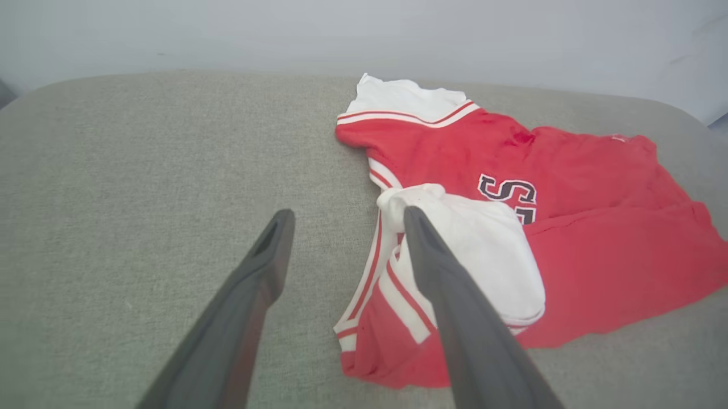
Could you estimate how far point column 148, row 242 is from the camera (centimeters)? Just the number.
20.1

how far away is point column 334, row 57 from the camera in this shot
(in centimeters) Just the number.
49.6

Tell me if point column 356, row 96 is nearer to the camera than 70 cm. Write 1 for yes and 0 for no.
1

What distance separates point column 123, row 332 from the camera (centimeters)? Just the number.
16.9

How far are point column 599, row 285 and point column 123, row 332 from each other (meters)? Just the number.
0.345

